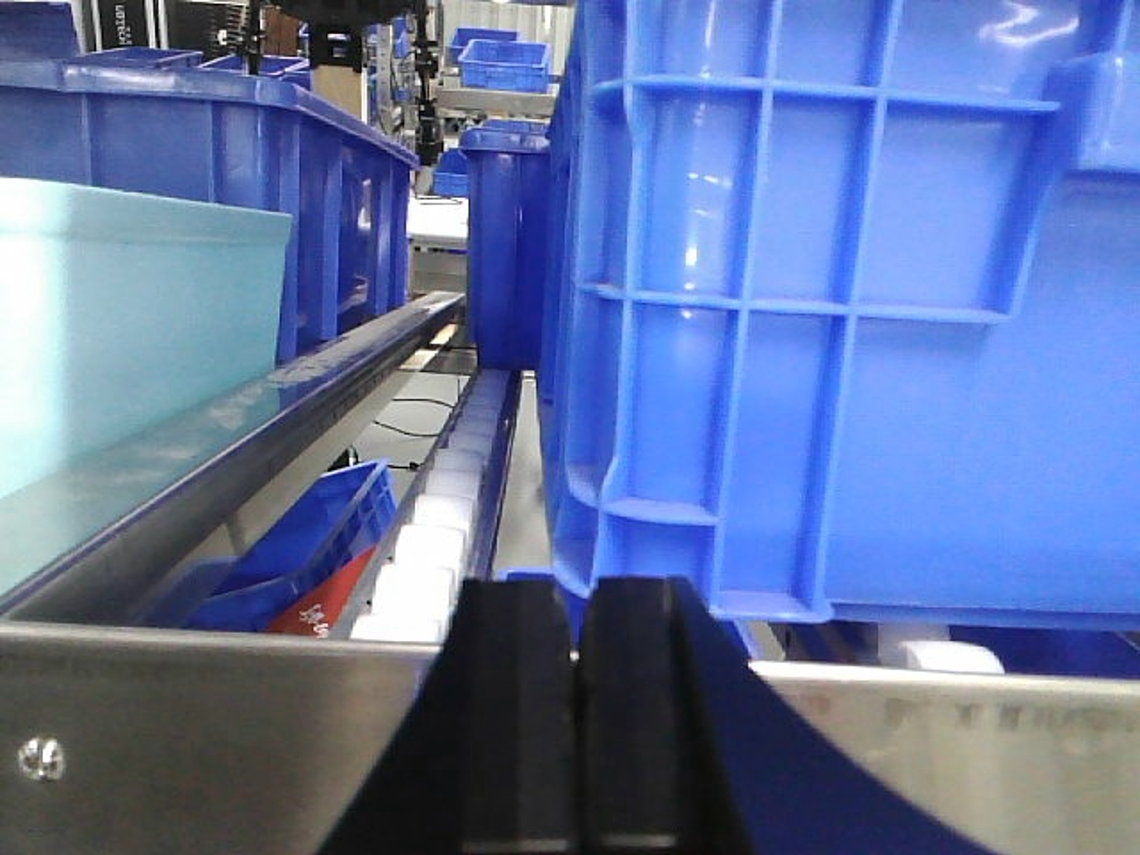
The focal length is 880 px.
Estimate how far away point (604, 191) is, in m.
0.237
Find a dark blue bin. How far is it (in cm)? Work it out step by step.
Location: (508, 164)
Opposite edges: (504, 132), (504, 367)
Span in pixels = 367 - 132 = 235 px
Physical span: about 16.5 cm
Distance from the camera = focal length * physical span / span in pixels = 880 * 16.5 / 235 = 61.8 cm
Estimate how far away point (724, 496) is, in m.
0.239
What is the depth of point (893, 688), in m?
0.195
